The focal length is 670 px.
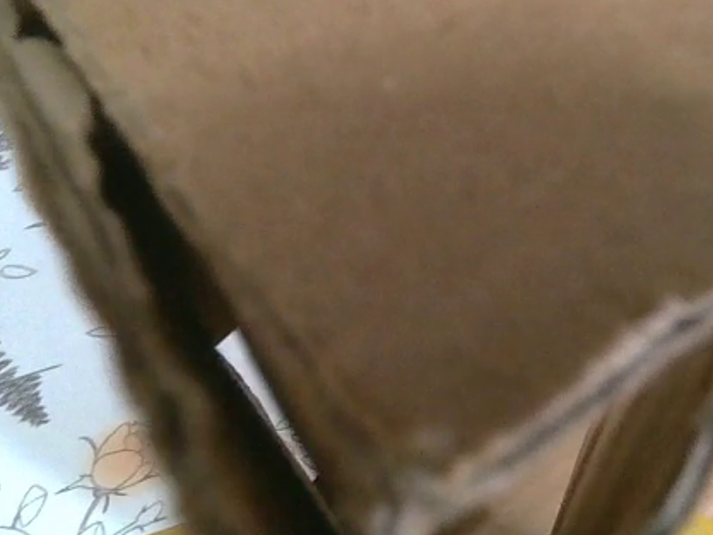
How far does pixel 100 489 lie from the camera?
0.181 meters

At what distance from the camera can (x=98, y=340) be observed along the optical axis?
0.657ft

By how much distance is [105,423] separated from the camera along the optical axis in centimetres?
18.9

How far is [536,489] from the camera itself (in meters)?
0.175

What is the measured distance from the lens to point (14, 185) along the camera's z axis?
22.5 centimetres

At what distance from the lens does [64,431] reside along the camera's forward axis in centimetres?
18.9

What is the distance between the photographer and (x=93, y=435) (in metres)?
0.188
